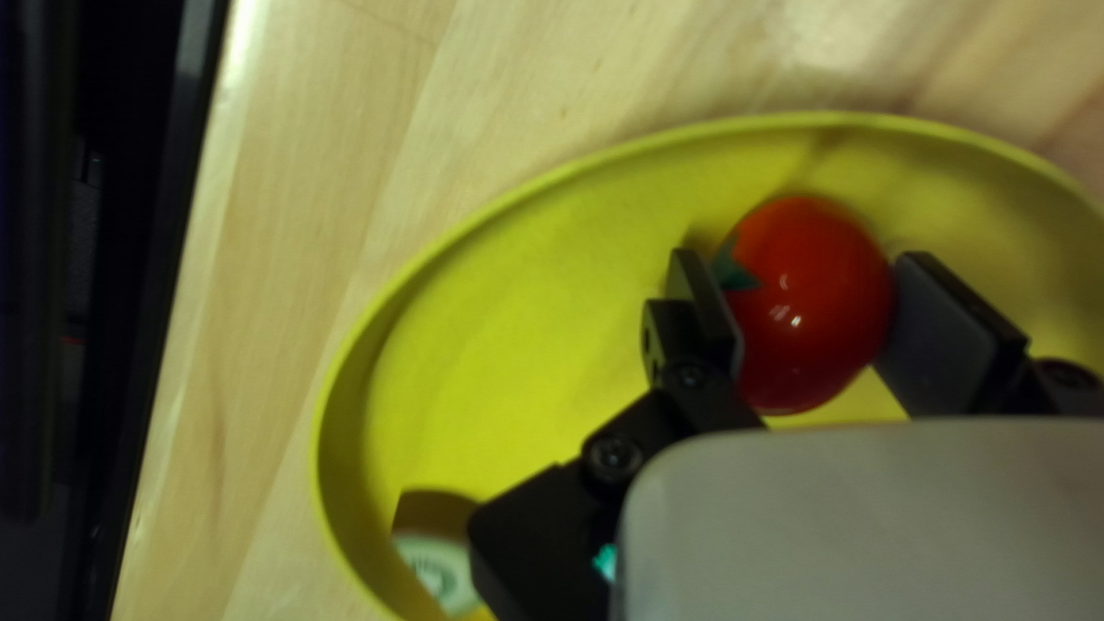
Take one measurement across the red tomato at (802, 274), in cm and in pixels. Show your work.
True size ≈ 5.1 cm
Edge pixels: (786, 197), (829, 399)
Size in the image = √((829 - 786)² + (399 - 197)²) = 207 px
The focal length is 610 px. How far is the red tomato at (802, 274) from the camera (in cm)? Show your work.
Distance from the camera = focal length · true size / size in the image = 610 · 5.1 / 207 = 15.0 cm
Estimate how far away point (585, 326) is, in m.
0.178
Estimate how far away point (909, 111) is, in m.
0.148
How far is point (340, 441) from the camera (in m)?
0.185
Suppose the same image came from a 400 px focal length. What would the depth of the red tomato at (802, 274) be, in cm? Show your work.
Distance from the camera = focal length · true size / size in the image = 400 · 5.1 / 207 = 9.9 cm
